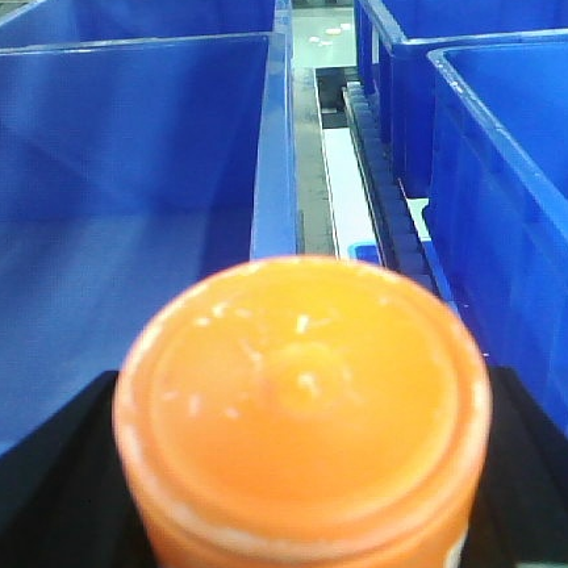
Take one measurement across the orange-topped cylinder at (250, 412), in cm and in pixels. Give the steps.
Physical size ≈ 4.7 cm
Endpoints: (115, 412), (491, 412)
Size in pixels = 491 - 115 = 376 px
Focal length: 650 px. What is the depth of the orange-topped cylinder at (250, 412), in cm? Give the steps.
Distance = focal length * physical size / size in pixels = 650 * 4.7 / 376 = 8.1 cm
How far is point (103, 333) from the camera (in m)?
0.49
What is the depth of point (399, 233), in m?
0.59
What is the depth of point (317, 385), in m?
0.08
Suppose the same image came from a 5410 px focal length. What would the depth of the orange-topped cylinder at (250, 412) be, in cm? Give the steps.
Distance = focal length * physical size / size in pixels = 5410 * 4.7 / 376 = 67.6 cm
